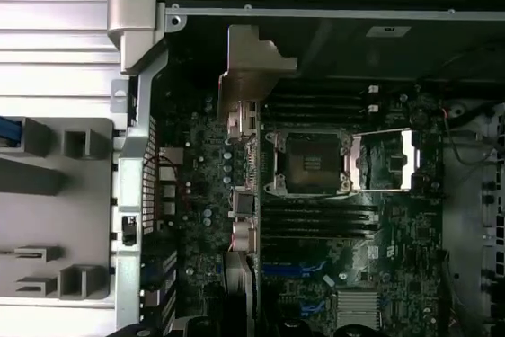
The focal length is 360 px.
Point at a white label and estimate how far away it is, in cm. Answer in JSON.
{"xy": [376, 31], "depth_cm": 27.7}
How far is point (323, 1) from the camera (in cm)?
23.8
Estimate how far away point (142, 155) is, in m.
0.24
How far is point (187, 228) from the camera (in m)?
0.39
